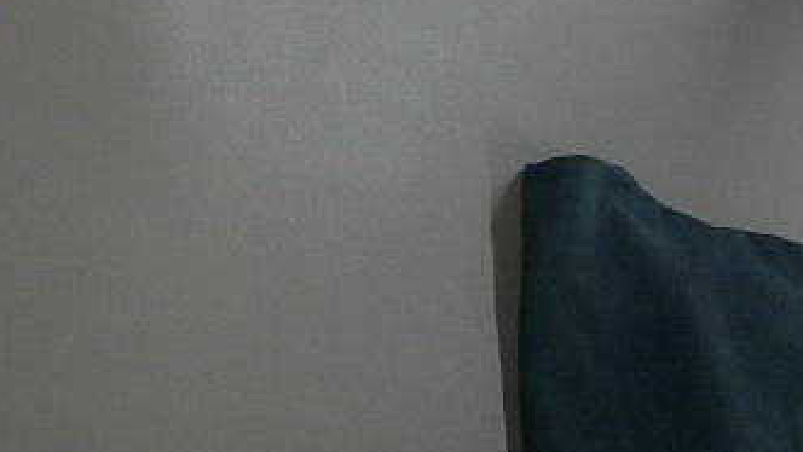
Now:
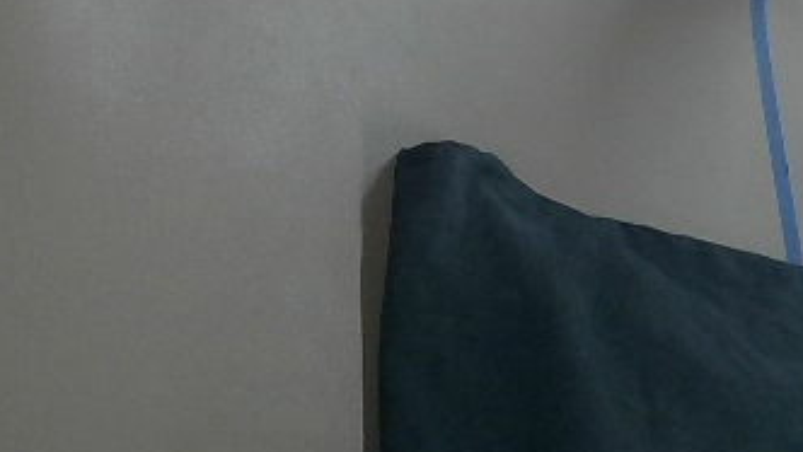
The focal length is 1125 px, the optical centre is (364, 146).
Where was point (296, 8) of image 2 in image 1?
[416, 26]
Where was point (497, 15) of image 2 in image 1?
[611, 26]
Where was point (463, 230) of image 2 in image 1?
[595, 245]
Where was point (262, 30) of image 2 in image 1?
[385, 49]
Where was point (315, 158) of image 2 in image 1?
[444, 176]
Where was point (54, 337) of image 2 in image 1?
[205, 362]
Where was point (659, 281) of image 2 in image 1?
[789, 291]
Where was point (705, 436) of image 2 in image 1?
out of view
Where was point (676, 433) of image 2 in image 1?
out of view
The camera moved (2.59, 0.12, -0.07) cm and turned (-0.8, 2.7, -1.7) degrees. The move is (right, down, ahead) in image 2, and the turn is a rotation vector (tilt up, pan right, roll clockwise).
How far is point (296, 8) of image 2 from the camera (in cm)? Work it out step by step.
In image 1: (416, 26)
Lens distortion: small
With the camera's turn undone = (416, 26) rotated by (0.8, -2.7, 1.7) degrees = (367, 11)
Parallax in x = 367 - 296 = 71 px
Pixels from centre = 367 - 364 = 3 px
Depth = (focal length · move right - pixels from centre · move ahead) / parallax = (1125 · 2.59 - 3 · (-0.07)) / 71 = (2913.75 - (-0.21)) / 71 = 2913.96 / 71 = 41.0 cm
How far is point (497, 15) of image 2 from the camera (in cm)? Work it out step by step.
In image 1: (611, 26)
Lens distortion: small
With the camera's turn undone = (611, 26) rotated by (0.8, -2.7, 1.7) degrees = (560, 18)
Parallax in x = 560 - 497 = 63 px
Pixels from centre = 560 - 364 = 196 px
Depth = (focal length · move right - pixels from centre · move ahead) / parallax = (1125 · 2.59 - 196 · (-0.07)) / 63 = (2913.75 - (-13.72)) / 63 = 2927.47 / 63 = 46.5 cm
